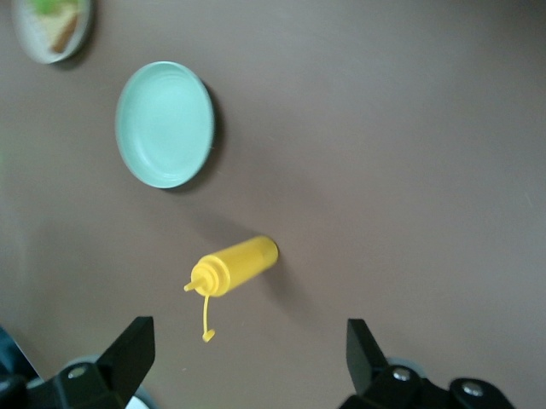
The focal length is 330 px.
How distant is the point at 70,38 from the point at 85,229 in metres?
0.366

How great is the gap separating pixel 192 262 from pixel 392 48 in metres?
0.435

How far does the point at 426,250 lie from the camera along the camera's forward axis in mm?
401

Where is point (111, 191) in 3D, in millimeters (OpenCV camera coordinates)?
(-313, -28, 628)

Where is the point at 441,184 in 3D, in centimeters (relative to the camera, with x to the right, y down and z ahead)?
(19.6, -2.5, 38.7)

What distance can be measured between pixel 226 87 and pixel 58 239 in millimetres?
521

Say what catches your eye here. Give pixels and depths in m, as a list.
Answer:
- yellow bottle [235,267]: 0.383 m

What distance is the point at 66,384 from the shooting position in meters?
0.099

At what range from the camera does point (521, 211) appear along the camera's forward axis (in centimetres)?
35.6

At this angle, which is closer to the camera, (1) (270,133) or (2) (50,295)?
(1) (270,133)

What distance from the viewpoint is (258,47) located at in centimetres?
46.6

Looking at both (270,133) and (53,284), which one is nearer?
(270,133)

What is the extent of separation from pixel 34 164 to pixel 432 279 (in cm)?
81.4

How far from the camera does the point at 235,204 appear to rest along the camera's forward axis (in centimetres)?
51.2

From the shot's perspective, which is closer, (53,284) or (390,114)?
(390,114)

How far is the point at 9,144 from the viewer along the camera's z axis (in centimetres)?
75.4

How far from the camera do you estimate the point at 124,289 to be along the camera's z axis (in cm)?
64.3

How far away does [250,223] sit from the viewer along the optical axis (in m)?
0.504
